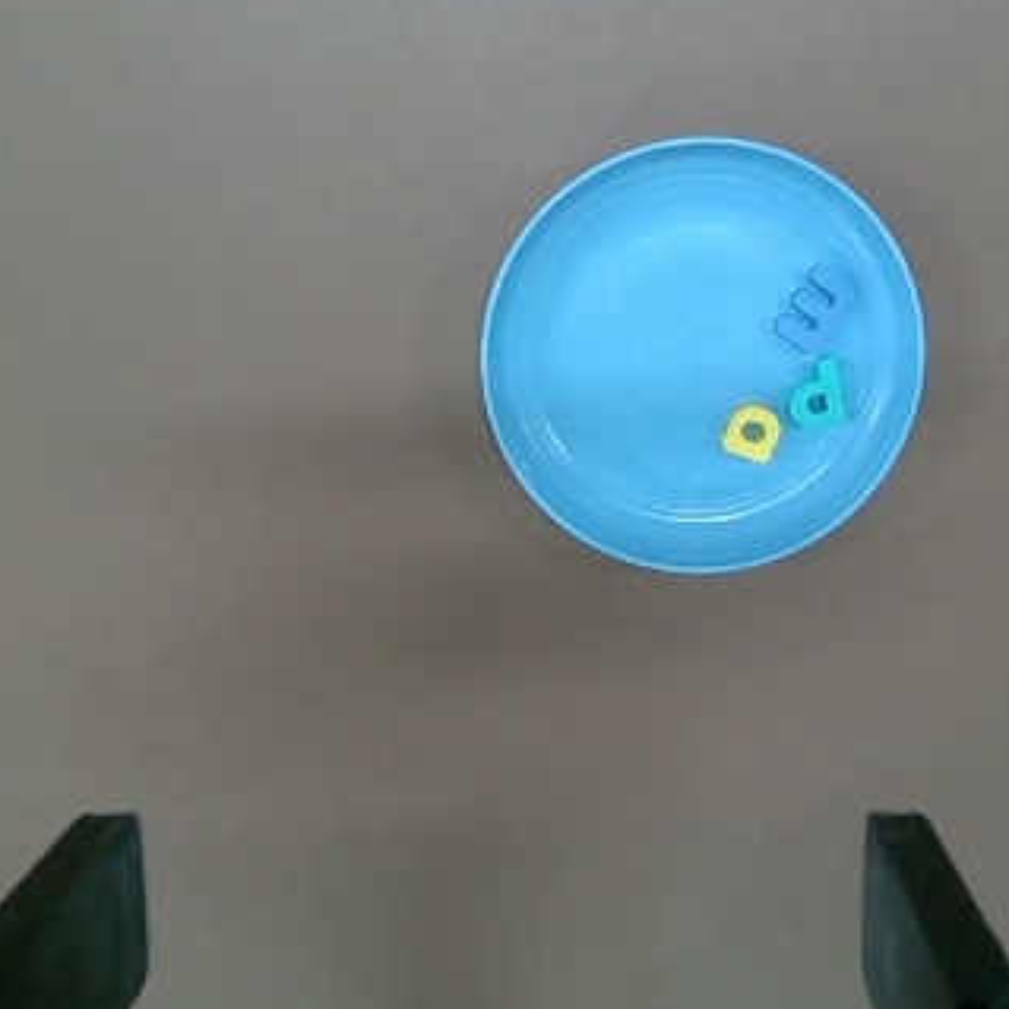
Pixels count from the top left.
Can I get the width of the blue plate? Answer in cm.
Answer:
19.6
what depth is the blue plate at
Answer in cm.
Answer:
56.1
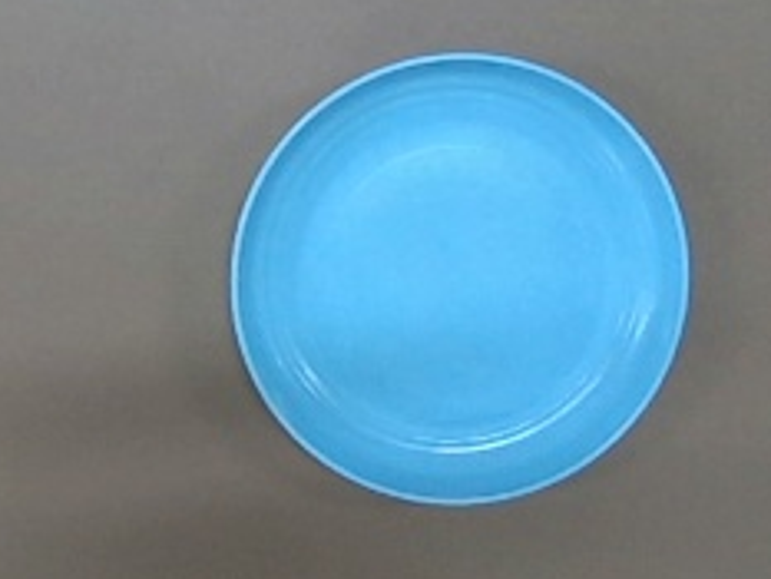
what depth is the blue plate at
Answer in cm.
Answer:
57.0
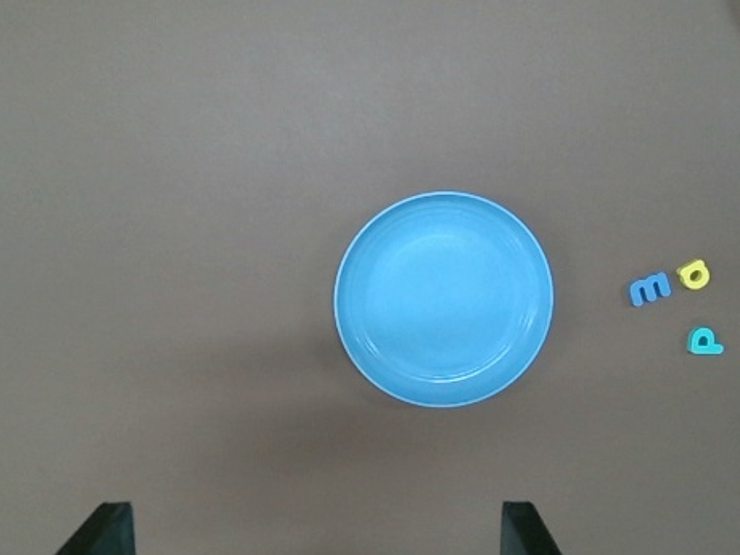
what depth is the blue plate at
Answer in cm.
Answer:
57.7
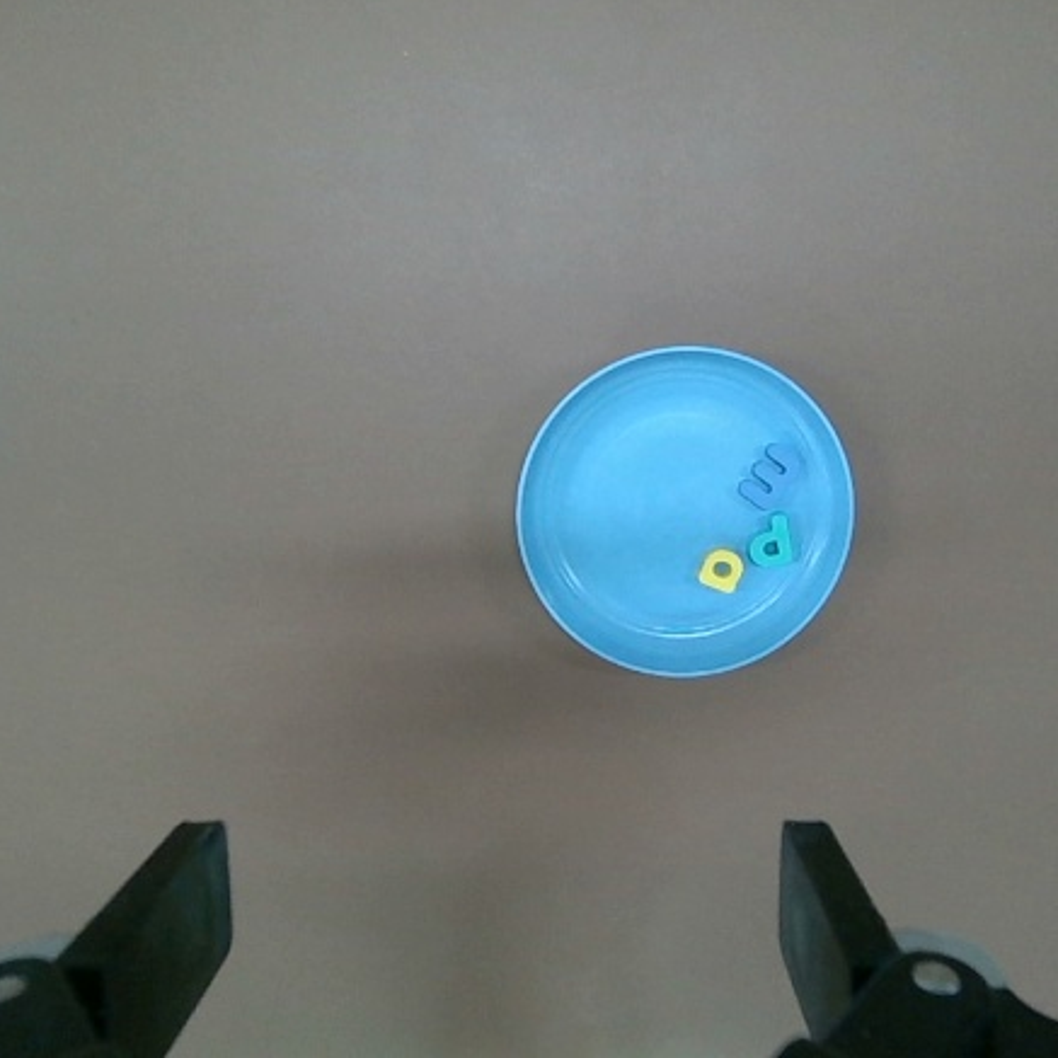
what depth is the blue plate at
Answer in cm.
Answer:
56.6
